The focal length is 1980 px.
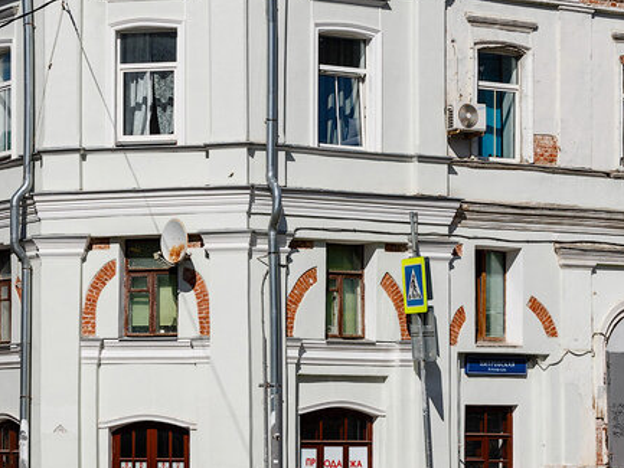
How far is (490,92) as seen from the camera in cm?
3359

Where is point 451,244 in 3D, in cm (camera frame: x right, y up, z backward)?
(228, -16, -3260)

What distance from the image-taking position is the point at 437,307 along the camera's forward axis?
32.3 meters

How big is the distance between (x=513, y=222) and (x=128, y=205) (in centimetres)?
675

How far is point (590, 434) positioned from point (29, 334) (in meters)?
9.77

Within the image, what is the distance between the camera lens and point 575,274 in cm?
3404

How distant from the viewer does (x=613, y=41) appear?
34.8 metres

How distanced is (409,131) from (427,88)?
795 mm

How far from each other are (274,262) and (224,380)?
77.7 inches

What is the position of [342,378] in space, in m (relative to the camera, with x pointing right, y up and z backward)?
(0.47, -2.28, -31.56)

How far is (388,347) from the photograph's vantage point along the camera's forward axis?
105 ft

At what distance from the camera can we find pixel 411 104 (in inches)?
1271

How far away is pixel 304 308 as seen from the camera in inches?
1230

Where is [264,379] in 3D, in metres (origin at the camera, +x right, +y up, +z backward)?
(-0.73, -2.23, -30.48)

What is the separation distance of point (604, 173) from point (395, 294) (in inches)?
190

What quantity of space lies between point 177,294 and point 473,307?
202 inches

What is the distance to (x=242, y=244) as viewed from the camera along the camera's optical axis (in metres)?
30.4

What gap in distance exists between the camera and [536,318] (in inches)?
1321
